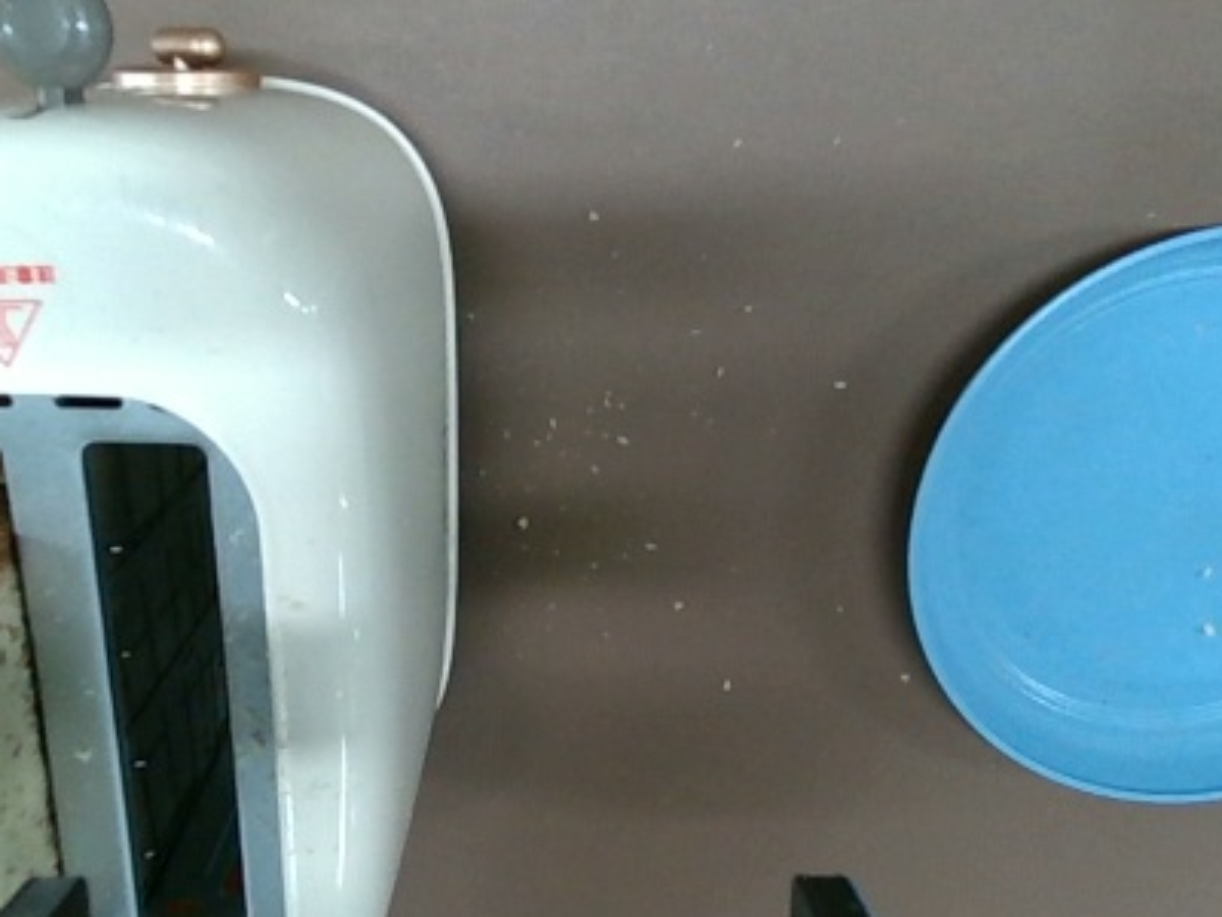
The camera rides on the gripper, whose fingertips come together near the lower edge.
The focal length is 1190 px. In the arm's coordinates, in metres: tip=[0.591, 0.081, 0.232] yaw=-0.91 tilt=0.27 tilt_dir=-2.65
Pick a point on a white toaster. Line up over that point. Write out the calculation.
White toaster: at (145, 563)
Spot straight below the gripper: (520, 389)
Error right in the image ~ -0.077 m
Error up in the image ~ 0.003 m
Image right, in the arm's axes = (cos(yaw), sin(yaw)) = (cos(-0.91), sin(-0.91)) = (0.614, -0.790)
Image up, in the arm's axes = (-sin(yaw), cos(yaw)) = (0.790, 0.614)
Move = error right * image right + error up * image up = -0.077 * (0.614, -0.790) + 0.003 * (0.790, 0.614) = (-0.045, 0.063) m
Target = tip + move = (0.591, 0.081) + (-0.045, 0.063) = (0.546, 0.144) m
Length of the move = sqrt((-0.045)**2 + 0.063**2) = 0.077 m
Lined up before the move (within 0.02 m)? 0.077 >= 0.02, so no
